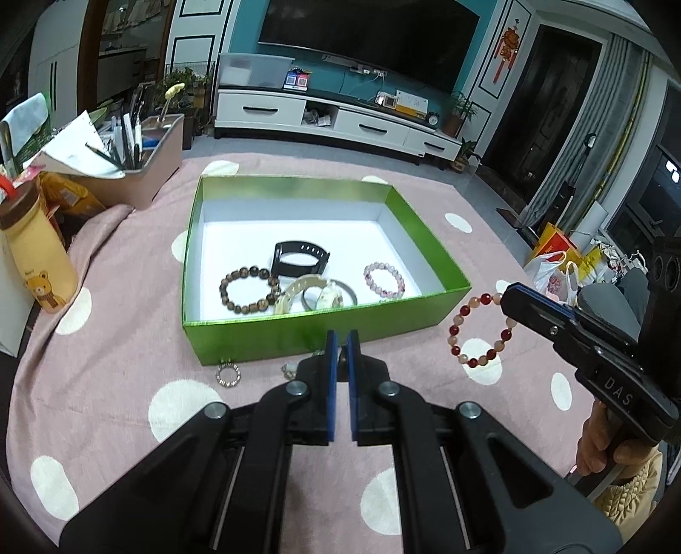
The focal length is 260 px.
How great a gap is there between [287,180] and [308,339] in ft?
0.674

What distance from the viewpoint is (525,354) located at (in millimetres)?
310

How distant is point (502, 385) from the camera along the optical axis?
26.5 cm

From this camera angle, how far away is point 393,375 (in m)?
0.246

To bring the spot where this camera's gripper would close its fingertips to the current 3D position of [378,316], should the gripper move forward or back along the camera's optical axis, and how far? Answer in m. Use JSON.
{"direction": "forward", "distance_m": 0.095}

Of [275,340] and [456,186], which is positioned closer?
[275,340]

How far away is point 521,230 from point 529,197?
2.303 ft

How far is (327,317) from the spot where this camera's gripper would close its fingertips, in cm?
6.5

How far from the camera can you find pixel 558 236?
1136 millimetres

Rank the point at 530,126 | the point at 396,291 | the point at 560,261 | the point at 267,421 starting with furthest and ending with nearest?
the point at 530,126 > the point at 560,261 > the point at 396,291 > the point at 267,421

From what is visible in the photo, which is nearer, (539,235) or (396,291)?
(396,291)

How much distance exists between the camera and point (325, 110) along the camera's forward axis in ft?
5.469

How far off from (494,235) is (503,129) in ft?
8.668

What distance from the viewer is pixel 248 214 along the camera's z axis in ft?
1.099

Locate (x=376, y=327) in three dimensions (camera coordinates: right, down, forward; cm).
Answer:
(3.5, 5.5, 24.3)

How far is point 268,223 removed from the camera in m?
0.350

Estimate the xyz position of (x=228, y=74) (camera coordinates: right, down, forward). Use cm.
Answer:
(-71.2, -124.2, 120.5)

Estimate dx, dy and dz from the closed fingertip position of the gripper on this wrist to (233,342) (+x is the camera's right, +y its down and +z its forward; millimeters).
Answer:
(-81, 21, 53)

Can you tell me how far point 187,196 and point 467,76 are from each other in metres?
2.595

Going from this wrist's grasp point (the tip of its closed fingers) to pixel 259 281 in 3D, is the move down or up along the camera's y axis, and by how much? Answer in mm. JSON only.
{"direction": "up", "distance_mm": 22}

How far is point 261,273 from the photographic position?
11.10 inches

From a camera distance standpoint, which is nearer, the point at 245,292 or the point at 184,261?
the point at 184,261

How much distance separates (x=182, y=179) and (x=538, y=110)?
3388 millimetres

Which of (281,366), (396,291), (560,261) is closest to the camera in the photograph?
(281,366)

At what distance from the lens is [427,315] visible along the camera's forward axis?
0.268 meters

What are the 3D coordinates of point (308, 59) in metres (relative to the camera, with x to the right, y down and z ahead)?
(-0.236, -1.580, 1.478)

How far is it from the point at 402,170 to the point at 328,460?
2.020 m
